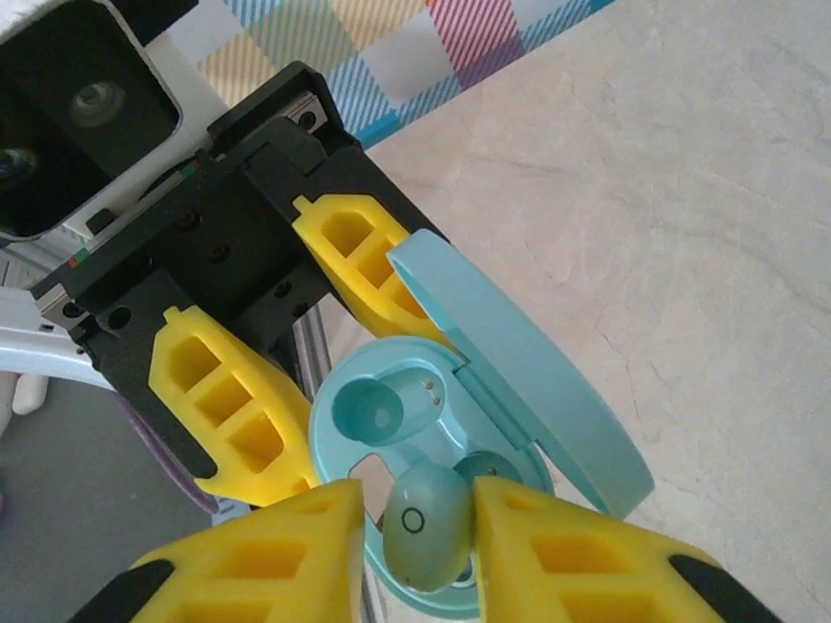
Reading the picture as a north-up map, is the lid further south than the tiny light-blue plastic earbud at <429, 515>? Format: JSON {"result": "no"}
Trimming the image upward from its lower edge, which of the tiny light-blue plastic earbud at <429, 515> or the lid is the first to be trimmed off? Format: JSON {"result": "the tiny light-blue plastic earbud"}
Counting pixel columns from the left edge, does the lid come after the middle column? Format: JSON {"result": "yes"}
